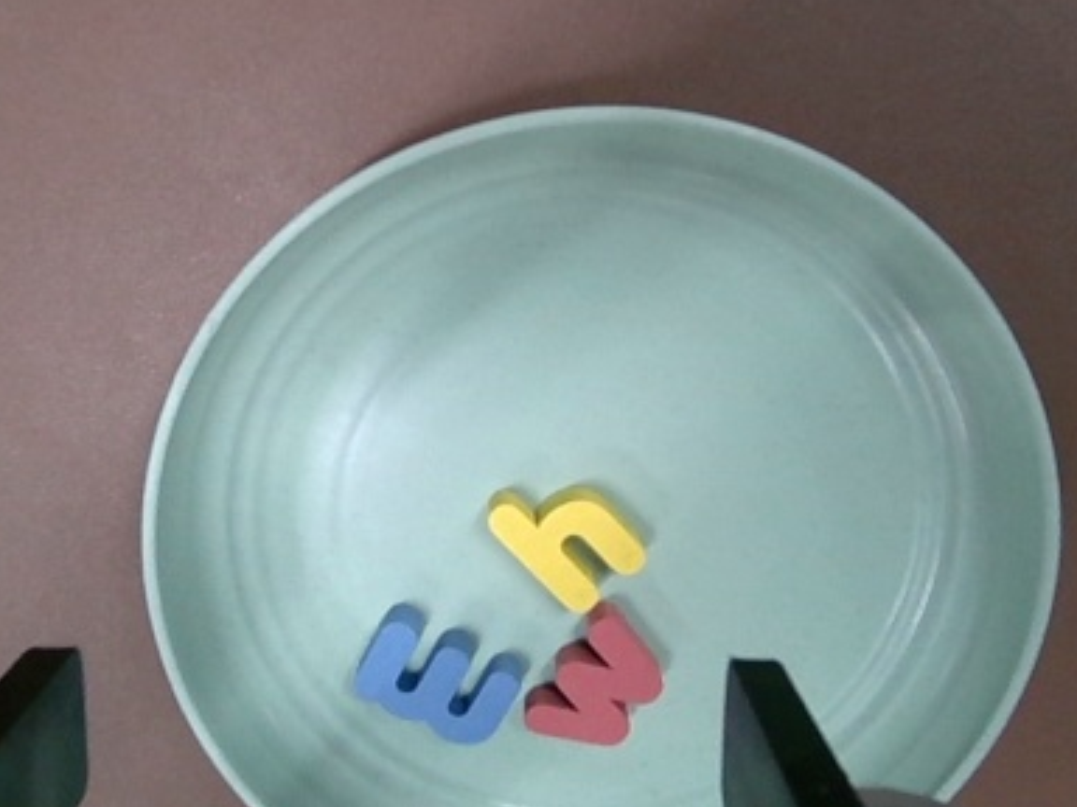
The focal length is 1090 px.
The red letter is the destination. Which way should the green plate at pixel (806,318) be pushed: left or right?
left
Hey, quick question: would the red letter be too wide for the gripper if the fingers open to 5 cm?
nope
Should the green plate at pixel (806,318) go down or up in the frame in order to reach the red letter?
down
